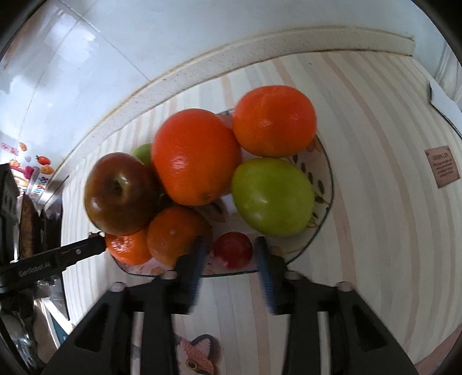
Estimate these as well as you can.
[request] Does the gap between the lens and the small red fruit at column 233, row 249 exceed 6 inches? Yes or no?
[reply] No
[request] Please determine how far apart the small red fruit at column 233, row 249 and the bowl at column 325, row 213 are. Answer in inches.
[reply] 3
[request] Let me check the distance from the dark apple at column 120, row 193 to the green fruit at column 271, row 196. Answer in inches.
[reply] 4
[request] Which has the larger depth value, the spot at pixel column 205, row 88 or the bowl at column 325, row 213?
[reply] spot at pixel column 205, row 88
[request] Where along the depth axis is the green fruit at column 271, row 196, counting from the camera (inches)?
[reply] 4
